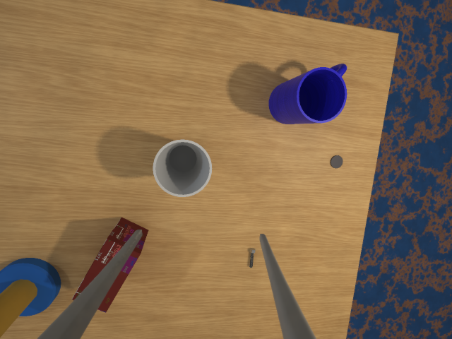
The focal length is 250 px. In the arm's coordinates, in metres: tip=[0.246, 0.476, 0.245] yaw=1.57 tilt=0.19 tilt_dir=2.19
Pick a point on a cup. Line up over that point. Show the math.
Cup: pixel (182, 168)
Spot straight below the gripper: (188, 162)
Offset right in the picture ≈ -0.010 m
Offset up in the picture ≈ -0.011 m
Picture right, in the arm's axes = (cos(yaw), sin(yaw)) = (cos(1.57), sin(1.57)) = (0.001, 1.000)
Picture up, in the arm's axes = (-sin(yaw), cos(yaw)) = (-1.000, 0.001)
Move = offset right × picture right + offset up × picture up = -0.010 × (0.001, 1.000) + (-0.011) × (-1.000, 0.001) = (0.011, -0.010) m
Target = tip + move = (0.246, 0.476) + (0.011, -0.010) = (0.257, 0.466) m
Distance to move = √(0.011² + (-0.010)²) = 0.015 m
Lined up to begin with (within 0.02 m)? 0.015 < 0.02, so yes
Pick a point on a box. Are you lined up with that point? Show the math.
Box: pixel (107, 254)
Spot straight below the gripper: (188, 162)
Offset right in the picture ≈ -0.106 m
Offset up in the picture ≈ -0.116 m
Picture right, in the arm's axes = (cos(yaw), sin(yaw)) = (cos(1.57), sin(1.57)) = (0.001, 1.000)
Picture up, in the arm's axes = (-sin(yaw), cos(yaw)) = (-1.000, 0.001)
Move = offset right × picture right + offset up × picture up = -0.106 × (0.001, 1.000) + (-0.116) × (-1.000, 0.001) = (0.116, -0.106) m
Target = tip + move = (0.246, 0.476) + (0.116, -0.106) = (0.362, 0.370) m
Distance to move = √(0.116² + (-0.106)²) = 0.157 m
Lined up (within 0.02 m)? 0.157 ≥ 0.02, so no
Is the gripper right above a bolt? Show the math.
Bolt: pixel (251, 257)
Spot straight below the gripper: (188, 162)
Offset right in the picture ≈ 0.116 m
Offset up in the picture ≈ -0.171 m
Picture right, in the arm's axes = (cos(yaw), sin(yaw)) = (cos(1.57), sin(1.57)) = (0.001, 1.000)
Picture up, in the arm's axes = (-sin(yaw), cos(yaw)) = (-1.000, 0.001)
Move = offset right × picture right + offset up × picture up = 0.116 × (0.001, 1.000) + (-0.171) × (-1.000, 0.001) = (0.171, 0.116) m
Target = tip + move = (0.246, 0.476) + (0.171, 0.116) = (0.417, 0.592) m
Distance to move = √(0.171² + 0.116²) = 0.207 m
Lined up (within 0.02 m)? 0.207 ≥ 0.02, so no
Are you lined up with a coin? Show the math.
Coin: pixel (336, 162)
Spot straight below the gripper: (188, 162)
Offset right in the picture ≈ 0.267 m
Offset up in the picture ≈ 0.005 m
Picture right, in the arm's axes = (cos(yaw), sin(yaw)) = (cos(1.57), sin(1.57)) = (0.001, 1.000)
Picture up, in the arm's axes = (-sin(yaw), cos(yaw)) = (-1.000, 0.001)
Move = offset right × picture right + offset up × picture up = 0.267 × (0.001, 1.000) + 0.005 × (-1.000, 0.001) = (-0.005, 0.267) m
Target = tip + move = (0.246, 0.476) + (-0.005, 0.267) = (0.241, 0.743) m
Distance to move = √((-0.005)² + 0.267²) = 0.267 m
Lined up (within 0.02 m)? 0.267 ≥ 0.02, so no
